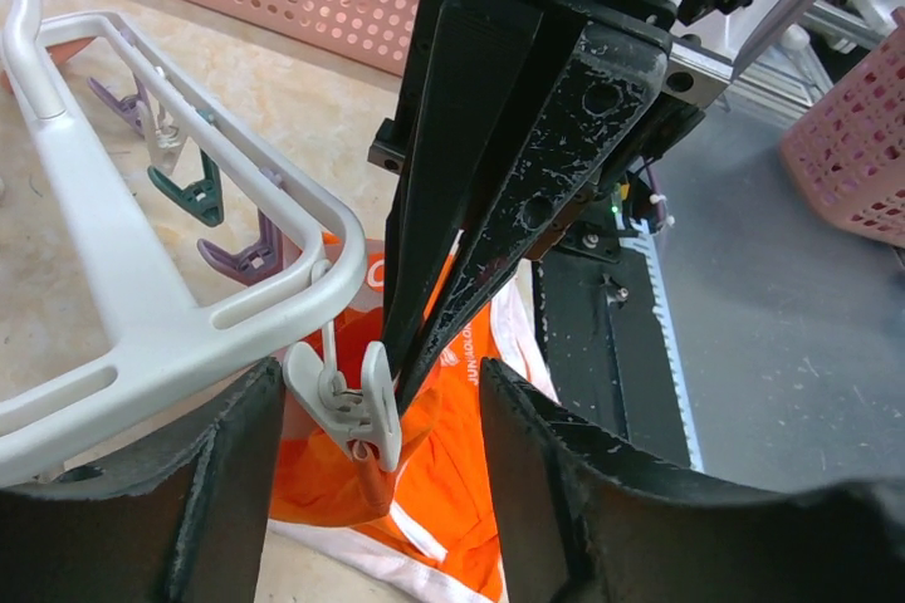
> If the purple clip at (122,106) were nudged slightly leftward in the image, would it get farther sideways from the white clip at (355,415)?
Yes
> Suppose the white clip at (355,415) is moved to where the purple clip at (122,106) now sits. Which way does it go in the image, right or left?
Left
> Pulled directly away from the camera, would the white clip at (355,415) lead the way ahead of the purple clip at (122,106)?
No
